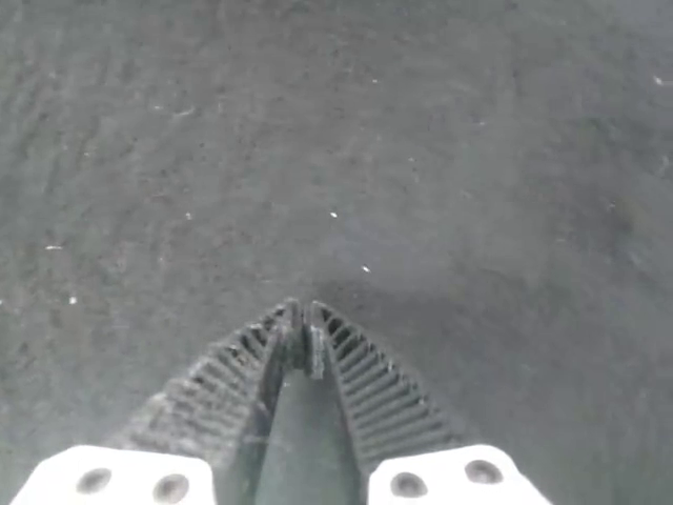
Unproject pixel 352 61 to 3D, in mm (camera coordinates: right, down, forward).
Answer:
(7, -54, 140)

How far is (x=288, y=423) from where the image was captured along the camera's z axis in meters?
0.134

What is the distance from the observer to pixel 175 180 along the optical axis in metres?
0.134

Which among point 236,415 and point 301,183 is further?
point 301,183

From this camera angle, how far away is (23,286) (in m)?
0.131

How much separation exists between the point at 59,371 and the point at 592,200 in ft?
0.525

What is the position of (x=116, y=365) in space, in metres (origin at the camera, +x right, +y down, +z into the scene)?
(-0.059, 0.033, 0.132)

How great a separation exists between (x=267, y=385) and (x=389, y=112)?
8.5 cm

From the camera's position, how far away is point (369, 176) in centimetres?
13.9

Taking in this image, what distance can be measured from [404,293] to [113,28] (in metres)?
0.111

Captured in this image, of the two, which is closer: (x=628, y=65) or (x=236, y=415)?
(x=236, y=415)

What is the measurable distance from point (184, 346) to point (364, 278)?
2.12 inches

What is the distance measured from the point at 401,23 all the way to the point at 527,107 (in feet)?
0.148

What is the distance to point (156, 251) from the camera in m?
0.133

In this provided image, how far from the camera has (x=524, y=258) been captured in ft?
0.463

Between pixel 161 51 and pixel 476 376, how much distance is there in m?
0.130

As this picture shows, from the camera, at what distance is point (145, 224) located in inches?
5.25

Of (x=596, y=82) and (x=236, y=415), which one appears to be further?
(x=596, y=82)

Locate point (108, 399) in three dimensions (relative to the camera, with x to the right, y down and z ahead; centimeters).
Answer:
(-6.1, 4.2, 13.1)

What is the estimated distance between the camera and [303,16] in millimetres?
140

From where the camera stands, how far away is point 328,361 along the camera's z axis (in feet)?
0.353
